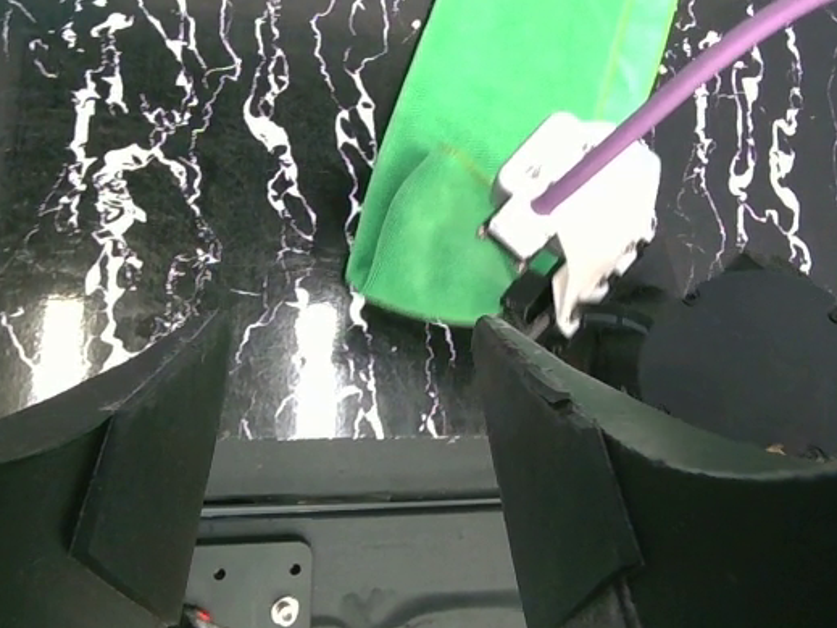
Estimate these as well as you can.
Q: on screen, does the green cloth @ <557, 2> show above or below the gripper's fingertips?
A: The green cloth @ <557, 2> appears above the gripper's fingertips in the image.
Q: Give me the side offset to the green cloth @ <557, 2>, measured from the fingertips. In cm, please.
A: Just about 13.3 centimetres right.
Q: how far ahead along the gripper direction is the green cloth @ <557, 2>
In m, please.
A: 0.324 metres from the fingertips.
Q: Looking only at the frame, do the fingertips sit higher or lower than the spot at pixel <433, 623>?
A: In the frame, the fingertips appear higher than the spot at pixel <433, 623>.
